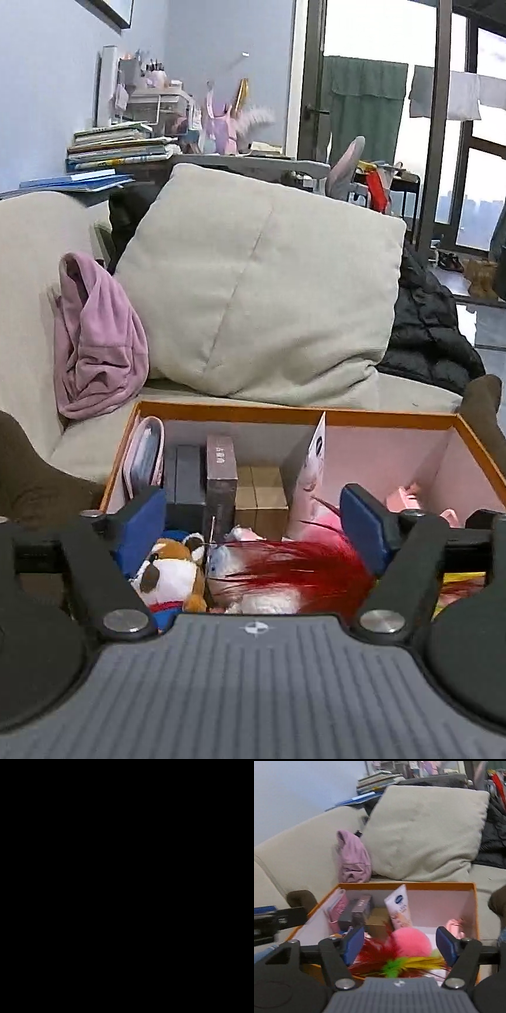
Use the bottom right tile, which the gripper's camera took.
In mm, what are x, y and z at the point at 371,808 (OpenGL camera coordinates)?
(-45, 350, -790)

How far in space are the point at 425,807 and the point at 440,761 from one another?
1603 millimetres

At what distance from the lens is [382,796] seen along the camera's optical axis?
71.7 cm

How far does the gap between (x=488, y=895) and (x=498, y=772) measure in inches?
55.30

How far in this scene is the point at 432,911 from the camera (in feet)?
1.179

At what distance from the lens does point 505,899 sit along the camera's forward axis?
36.1 centimetres

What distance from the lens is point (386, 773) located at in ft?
3.617

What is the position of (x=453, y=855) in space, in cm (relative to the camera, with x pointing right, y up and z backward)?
(20.6, 9.0, -49.0)

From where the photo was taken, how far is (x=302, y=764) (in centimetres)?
74.7

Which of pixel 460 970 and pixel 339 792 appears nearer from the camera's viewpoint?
pixel 460 970

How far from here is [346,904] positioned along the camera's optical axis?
0.408m

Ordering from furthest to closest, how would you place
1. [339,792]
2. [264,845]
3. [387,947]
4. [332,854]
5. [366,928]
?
[339,792]
[332,854]
[264,845]
[366,928]
[387,947]

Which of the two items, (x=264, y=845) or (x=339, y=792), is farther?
(x=339, y=792)

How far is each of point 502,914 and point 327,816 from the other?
718 mm

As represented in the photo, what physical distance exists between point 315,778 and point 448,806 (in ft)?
2.354

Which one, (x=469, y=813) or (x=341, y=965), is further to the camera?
(x=469, y=813)

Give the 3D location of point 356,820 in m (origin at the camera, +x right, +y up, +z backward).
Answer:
(-0.113, 0.305, -0.817)

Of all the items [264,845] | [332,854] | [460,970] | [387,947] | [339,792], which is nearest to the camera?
[460,970]

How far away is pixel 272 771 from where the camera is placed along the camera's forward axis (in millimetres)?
612

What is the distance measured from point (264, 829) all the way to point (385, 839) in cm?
50.3

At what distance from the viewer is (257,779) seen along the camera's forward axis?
0.558 meters

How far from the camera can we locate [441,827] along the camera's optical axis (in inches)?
20.93

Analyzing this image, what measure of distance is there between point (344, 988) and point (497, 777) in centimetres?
172.5
